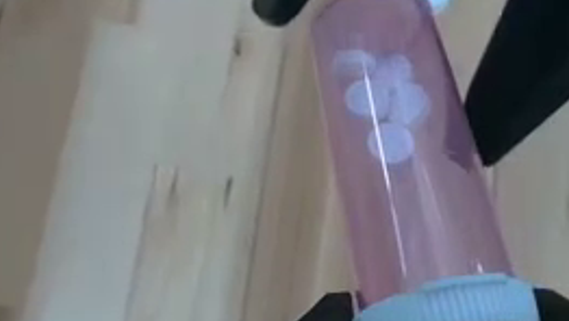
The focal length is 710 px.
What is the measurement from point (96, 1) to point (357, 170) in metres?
0.309

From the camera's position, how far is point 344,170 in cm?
10.9

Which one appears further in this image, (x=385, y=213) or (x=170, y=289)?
(x=170, y=289)

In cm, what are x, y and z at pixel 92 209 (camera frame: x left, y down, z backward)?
(9.2, 2.4, -35.4)

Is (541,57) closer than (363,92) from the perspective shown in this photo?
No

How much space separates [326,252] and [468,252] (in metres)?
0.265

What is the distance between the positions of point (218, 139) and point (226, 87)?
0.029 meters

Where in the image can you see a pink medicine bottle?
[407, 133]

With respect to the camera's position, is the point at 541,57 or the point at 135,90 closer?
the point at 541,57

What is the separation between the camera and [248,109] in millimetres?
375

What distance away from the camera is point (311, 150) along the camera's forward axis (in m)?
0.371

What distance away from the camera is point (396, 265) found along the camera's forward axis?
0.096 meters

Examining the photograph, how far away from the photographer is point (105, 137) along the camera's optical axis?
0.364m

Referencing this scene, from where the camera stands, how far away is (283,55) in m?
0.384

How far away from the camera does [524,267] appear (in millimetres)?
363

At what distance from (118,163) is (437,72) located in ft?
0.890

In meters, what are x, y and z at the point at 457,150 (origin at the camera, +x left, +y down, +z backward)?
(-0.026, -0.001, -0.105)

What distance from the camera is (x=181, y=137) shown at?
36.7cm
